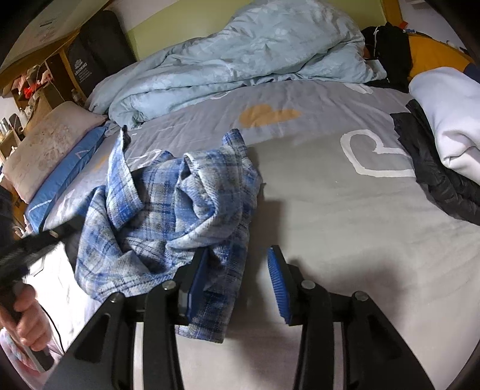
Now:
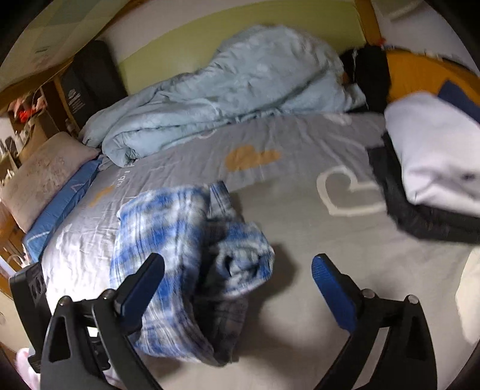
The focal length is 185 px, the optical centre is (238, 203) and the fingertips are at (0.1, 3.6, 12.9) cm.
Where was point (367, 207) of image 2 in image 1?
[395, 171]
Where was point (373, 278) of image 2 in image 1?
[405, 248]
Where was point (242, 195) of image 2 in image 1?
[259, 149]
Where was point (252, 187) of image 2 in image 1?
[269, 142]
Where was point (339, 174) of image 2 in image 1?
[363, 136]
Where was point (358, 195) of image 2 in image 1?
[385, 158]
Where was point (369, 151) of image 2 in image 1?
[395, 117]
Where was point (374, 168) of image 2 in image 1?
[402, 134]
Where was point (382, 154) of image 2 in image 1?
[411, 118]
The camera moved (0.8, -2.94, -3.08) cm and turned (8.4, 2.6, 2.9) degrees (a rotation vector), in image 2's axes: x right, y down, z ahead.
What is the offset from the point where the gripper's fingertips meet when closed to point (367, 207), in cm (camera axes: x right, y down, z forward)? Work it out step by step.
Same point in image 1: (395, 171)
Lens distortion: too large to triangulate
Depth by eye ≈ 20.7 cm
Right of the camera ≈ 17.6 cm
Down from the camera ≈ 0.6 cm
From the fingertips = (right, down, depth) - fingertips = (17.6, 0.6, 20.7) - (0.1, 3.6, 12.9) = (17.5, -3.0, 7.8) cm
Between the fingers? no
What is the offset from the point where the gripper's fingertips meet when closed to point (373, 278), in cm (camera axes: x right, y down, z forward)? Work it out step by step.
Same point in image 1: (405, 248)
Lens distortion: too large to triangulate
Depth by eye ≈ 14.2 cm
Right of the camera ≈ 14.1 cm
Down from the camera ≈ 7.8 cm
From the fingertips = (right, down, depth) - fingertips = (14.1, 7.8, 14.2) - (0.1, 3.6, 12.9) = (14.0, 4.2, 1.3) cm
Between the fingers? no
